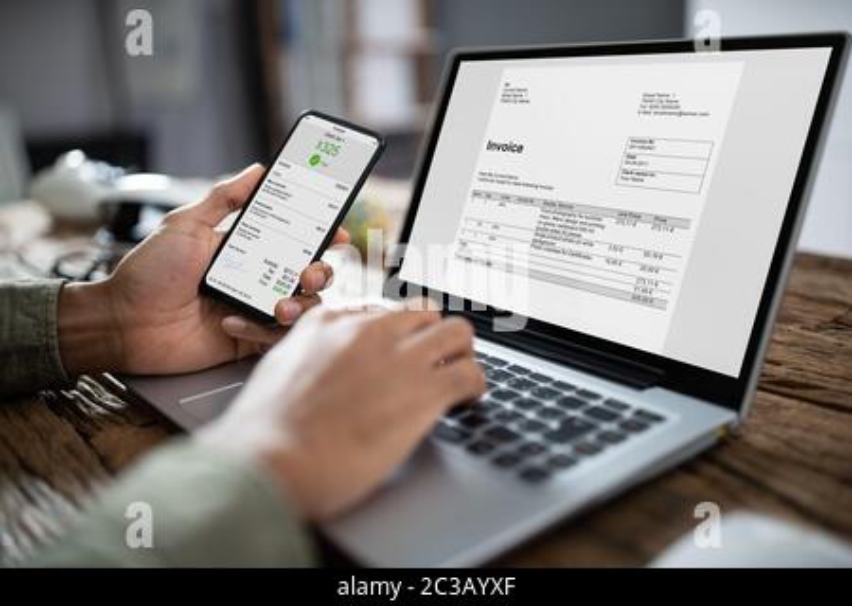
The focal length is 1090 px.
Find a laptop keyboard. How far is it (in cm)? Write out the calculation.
Location: (540, 423)
Edge pixels: (442, 419), (663, 421)
Size in pixels = sqrt((663 - 442)**2 + (421 - 419)**2) = 221 px
True size ~ 12.0 cm
Distance = focal length * true size / size in pixels = 1090 * 12.0 / 221 = 59.2 cm
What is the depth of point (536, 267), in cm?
70.6
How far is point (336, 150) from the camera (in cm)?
76.1
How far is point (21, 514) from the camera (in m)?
0.576
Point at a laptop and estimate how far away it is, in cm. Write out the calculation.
Location: (585, 273)
Edge pixels: (364, 563), (813, 35)
Size in pixels = sqrt((813 - 364)**2 + (563 - 35)**2) = 693 px
True size ~ 40.6 cm
Distance = focal length * true size / size in pixels = 1090 * 40.6 / 693 = 63.9 cm
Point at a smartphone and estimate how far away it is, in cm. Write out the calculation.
Location: (292, 214)
Edge pixels: (230, 303), (351, 124)
Size in pixels = sqrt((351 - 230)**2 + (303 - 124)**2) = 216 px
True size ~ 15.1 cm
Distance = focal length * true size / size in pixels = 1090 * 15.1 / 216 = 76.2 cm
